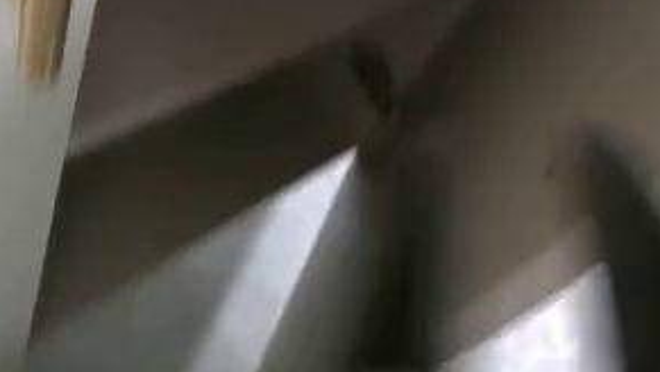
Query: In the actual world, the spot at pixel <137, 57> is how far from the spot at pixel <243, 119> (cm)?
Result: 32.7 centimetres.
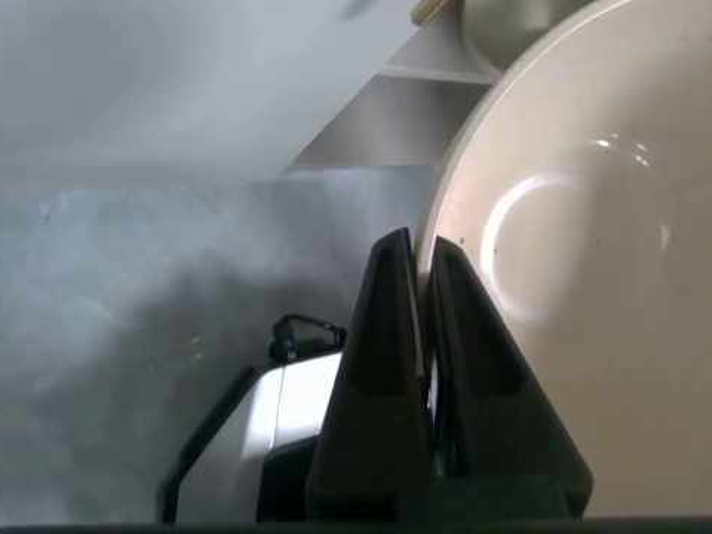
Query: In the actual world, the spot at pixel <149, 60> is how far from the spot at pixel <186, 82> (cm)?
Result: 3.9 centimetres.
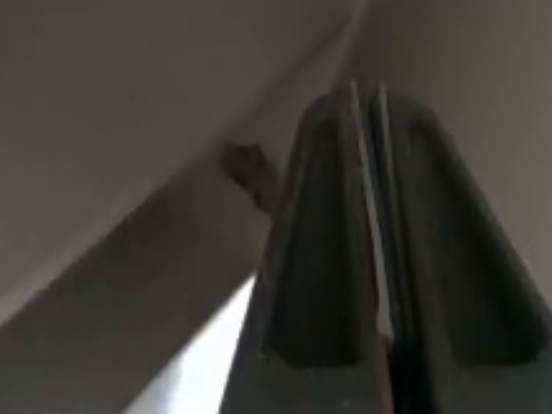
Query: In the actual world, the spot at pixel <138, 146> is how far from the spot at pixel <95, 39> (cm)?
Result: 7.4 centimetres.
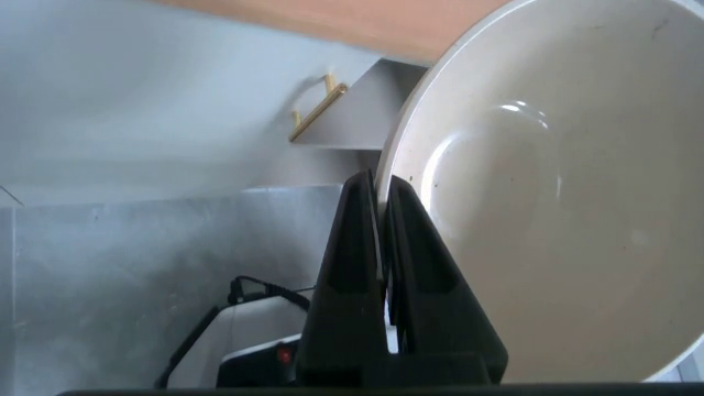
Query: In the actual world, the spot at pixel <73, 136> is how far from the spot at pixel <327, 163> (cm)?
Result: 60.1 centimetres.
